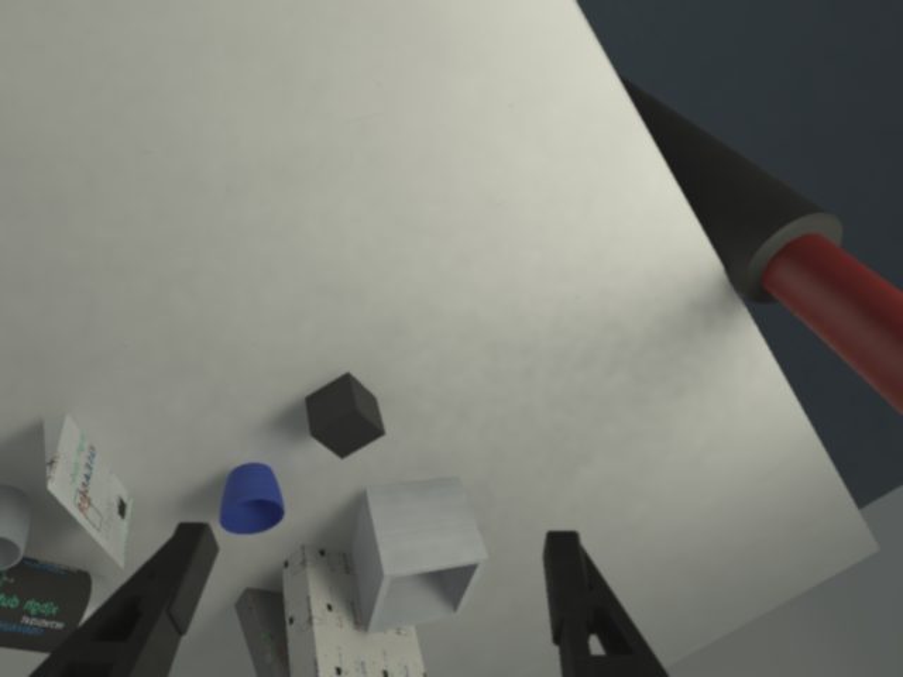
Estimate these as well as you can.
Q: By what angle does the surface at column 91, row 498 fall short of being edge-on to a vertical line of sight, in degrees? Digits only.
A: 0
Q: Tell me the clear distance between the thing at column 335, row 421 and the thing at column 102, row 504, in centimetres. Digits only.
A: 15
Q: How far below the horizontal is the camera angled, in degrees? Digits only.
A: 45
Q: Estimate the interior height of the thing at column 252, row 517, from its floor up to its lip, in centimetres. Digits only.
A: 3
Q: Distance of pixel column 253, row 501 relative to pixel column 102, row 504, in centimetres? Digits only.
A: 12
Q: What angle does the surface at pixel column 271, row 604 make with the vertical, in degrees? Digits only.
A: 21
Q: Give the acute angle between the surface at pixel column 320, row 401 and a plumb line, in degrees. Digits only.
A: 0
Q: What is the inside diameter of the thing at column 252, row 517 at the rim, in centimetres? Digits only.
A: 5
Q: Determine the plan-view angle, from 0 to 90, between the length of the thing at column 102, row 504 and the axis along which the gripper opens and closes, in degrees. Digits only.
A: 88
